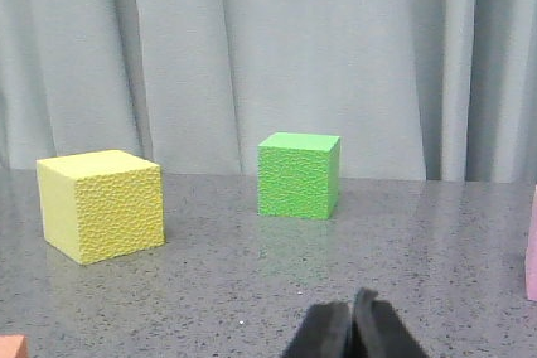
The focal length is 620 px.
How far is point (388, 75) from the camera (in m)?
0.629
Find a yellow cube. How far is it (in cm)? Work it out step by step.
Location: (100, 196)
Endpoints: (41, 214), (161, 199)
Apparent span = sqrt((161 - 41)**2 + (214 - 199)**2) = 121 px
Actual span ~ 8.4 cm
Distance = focal length * actual span / apparent span = 620 * 8.4 / 121 = 43.0 cm
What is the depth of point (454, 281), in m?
0.408
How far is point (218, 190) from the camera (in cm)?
59.0
